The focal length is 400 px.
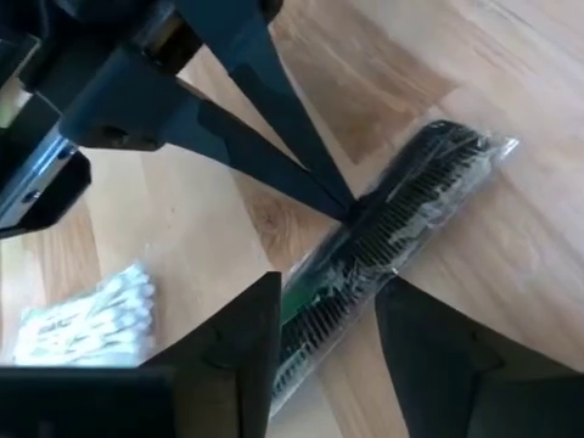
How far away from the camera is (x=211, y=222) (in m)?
0.163

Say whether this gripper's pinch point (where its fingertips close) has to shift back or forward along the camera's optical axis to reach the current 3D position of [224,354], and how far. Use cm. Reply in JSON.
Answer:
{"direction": "back", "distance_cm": 4.7}

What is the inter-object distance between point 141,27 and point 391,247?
0.095 metres

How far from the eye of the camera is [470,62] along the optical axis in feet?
0.399

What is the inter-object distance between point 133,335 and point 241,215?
60mm

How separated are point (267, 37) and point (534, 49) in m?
0.076

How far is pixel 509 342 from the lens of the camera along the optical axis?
6.7 centimetres

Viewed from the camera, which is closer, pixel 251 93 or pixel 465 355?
pixel 465 355

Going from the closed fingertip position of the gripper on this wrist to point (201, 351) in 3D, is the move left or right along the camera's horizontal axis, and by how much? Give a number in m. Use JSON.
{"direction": "left", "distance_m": 0.025}

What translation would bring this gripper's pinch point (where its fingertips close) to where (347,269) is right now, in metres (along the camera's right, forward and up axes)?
(0.006, 0.008, 0.004)

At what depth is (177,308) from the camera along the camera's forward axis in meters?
0.161

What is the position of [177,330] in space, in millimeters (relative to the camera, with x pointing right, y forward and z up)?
(-46, 157, -44)

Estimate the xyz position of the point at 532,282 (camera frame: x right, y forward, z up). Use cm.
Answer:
(6.0, 9.7, -1.6)

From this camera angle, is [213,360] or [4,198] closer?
[213,360]

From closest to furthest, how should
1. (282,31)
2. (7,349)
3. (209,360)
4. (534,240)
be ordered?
(209,360) → (534,240) → (282,31) → (7,349)

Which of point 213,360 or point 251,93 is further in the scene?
point 251,93

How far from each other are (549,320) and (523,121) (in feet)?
0.176

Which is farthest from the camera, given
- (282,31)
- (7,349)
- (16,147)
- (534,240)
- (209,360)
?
(7,349)

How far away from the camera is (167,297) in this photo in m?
0.165

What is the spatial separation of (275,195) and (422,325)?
85 mm

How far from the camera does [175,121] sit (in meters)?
0.111

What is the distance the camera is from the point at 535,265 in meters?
0.098

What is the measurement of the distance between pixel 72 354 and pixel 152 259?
0.048 metres

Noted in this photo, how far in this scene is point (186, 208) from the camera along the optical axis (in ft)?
0.569

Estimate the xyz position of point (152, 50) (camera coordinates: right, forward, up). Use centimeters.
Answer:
(-4.2, 12.0, 5.1)

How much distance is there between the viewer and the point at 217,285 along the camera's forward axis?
0.152m

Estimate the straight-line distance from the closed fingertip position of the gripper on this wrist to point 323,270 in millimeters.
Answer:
13
